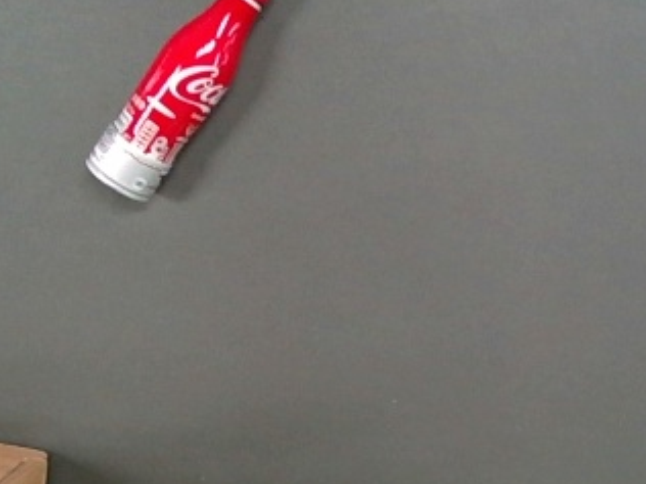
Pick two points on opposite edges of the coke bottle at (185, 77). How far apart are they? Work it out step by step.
True size ≈ 5.1 cm
Edge pixels: (155, 57), (218, 100)
Size in pixels = √((218 - 155)² + (100 - 57)²) = 76 px
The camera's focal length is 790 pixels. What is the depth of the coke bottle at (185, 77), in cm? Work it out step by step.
Depth = focal length · true size / size in pixels = 790 · 5.1 / 76 = 53.0 cm
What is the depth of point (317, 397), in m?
0.665
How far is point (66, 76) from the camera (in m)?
0.597
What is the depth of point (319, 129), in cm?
61.0
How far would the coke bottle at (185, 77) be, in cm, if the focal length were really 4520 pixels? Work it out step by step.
Depth = focal length · true size / size in pixels = 4520 · 5.1 / 76 = 303.3 cm
